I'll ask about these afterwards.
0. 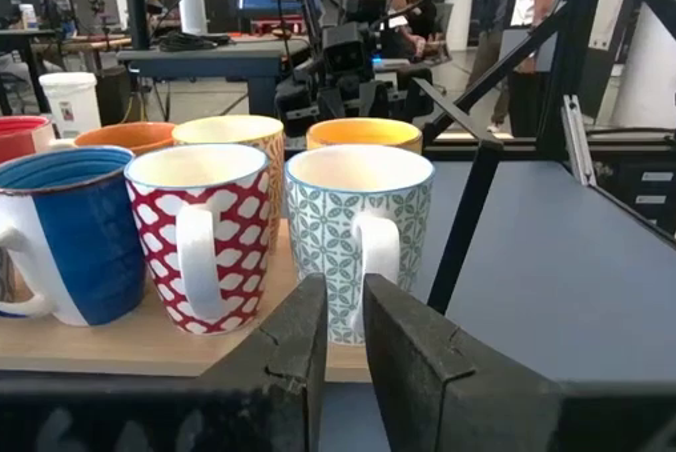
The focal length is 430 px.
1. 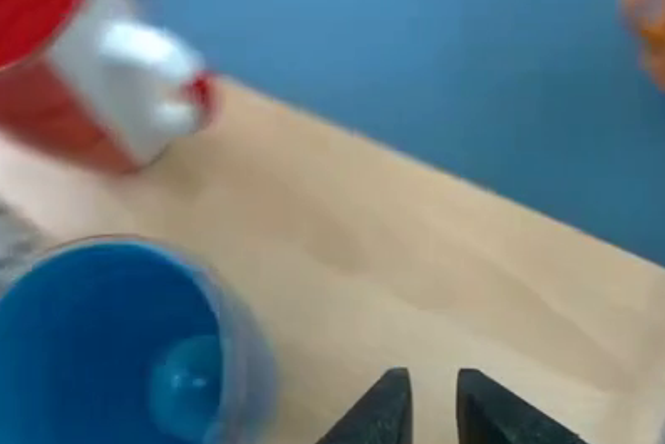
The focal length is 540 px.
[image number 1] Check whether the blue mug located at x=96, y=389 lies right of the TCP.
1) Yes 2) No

2) No

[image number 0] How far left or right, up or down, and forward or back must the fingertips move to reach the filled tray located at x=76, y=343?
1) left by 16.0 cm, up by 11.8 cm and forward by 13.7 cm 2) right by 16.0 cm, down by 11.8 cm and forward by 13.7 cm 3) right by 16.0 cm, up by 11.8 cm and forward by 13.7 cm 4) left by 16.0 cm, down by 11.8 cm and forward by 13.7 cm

4) left by 16.0 cm, down by 11.8 cm and forward by 13.7 cm

